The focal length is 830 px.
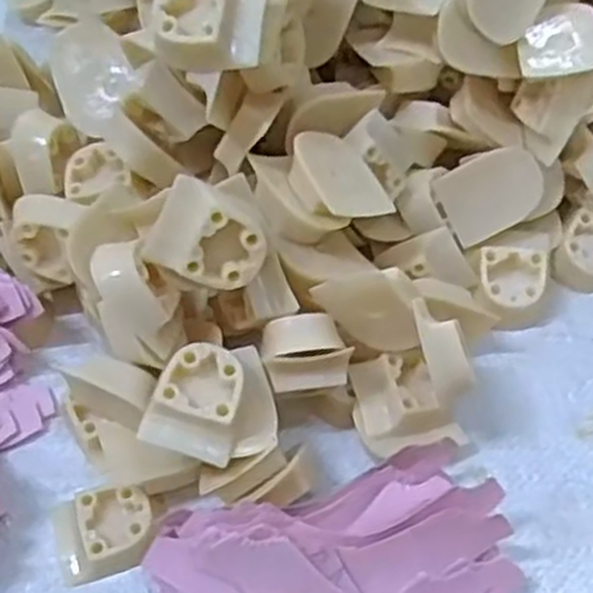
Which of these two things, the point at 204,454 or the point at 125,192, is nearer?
the point at 204,454

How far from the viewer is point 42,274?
0.370 metres

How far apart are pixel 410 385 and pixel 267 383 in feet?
0.206

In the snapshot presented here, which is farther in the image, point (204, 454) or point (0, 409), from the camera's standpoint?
point (0, 409)

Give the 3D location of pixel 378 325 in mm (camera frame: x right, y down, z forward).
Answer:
(34, 12, 344)

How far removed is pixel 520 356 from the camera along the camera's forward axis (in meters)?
0.392

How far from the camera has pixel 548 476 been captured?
1.182 feet

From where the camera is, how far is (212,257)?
0.320 meters

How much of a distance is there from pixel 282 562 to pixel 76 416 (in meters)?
0.115

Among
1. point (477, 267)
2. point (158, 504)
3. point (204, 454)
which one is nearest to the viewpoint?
point (204, 454)

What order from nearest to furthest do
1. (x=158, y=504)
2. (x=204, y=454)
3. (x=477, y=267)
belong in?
(x=204, y=454) < (x=158, y=504) < (x=477, y=267)

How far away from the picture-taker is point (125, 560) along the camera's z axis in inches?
12.87

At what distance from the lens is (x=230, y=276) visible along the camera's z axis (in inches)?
12.52

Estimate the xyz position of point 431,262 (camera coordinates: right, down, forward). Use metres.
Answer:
(0.061, -0.015, 0.376)

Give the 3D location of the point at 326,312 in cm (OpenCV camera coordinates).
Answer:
(1.3, 0.7, 34.8)

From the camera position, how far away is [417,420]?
34.7 centimetres

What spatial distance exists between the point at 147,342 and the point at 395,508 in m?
0.116

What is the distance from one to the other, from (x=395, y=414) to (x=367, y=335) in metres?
0.035

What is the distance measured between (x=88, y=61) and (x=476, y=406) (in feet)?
0.804

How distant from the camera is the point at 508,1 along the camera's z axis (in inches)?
14.03

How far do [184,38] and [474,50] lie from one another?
13.2 centimetres

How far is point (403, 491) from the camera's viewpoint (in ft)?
1.069
